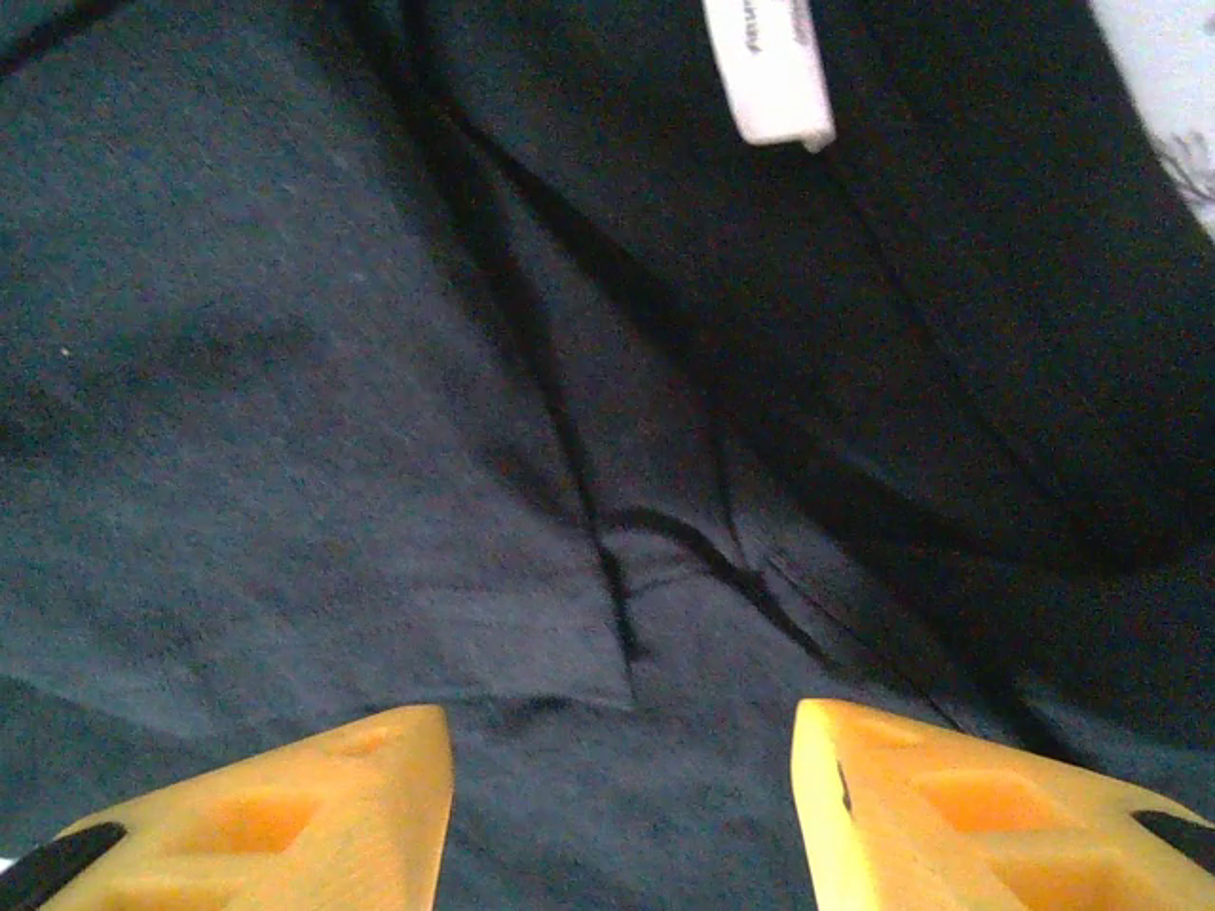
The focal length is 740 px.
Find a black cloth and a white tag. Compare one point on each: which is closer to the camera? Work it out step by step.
Black cloth: pixel (441, 374), depth ≈ 11.5 cm
White tag: pixel (766, 48), depth ≈ 8.1 cm
Depths: 8.1 < 11.5
Closer to the camera: white tag
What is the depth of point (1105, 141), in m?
0.080
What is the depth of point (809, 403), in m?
0.101
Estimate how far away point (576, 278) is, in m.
0.107
